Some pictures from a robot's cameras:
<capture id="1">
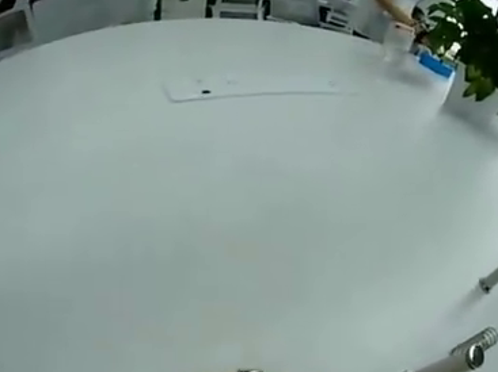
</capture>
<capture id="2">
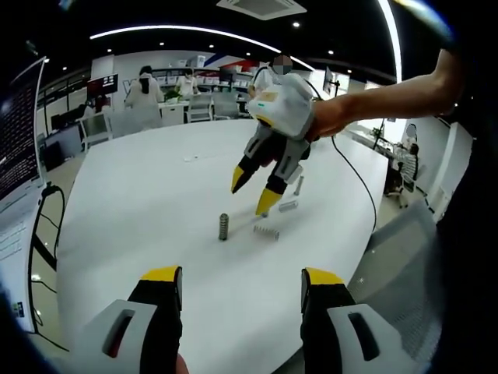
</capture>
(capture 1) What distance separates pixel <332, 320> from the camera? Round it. 15 cm
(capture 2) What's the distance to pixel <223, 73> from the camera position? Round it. 332 cm
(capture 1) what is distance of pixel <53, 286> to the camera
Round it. 14 cm
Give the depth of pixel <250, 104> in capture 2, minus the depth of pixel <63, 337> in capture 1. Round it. 7 cm
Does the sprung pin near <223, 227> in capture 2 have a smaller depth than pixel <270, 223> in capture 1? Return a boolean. false
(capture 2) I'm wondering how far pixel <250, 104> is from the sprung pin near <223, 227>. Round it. 19 cm
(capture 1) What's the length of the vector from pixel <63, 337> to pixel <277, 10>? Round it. 219 cm
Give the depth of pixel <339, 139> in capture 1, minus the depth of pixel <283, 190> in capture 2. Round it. 8 cm
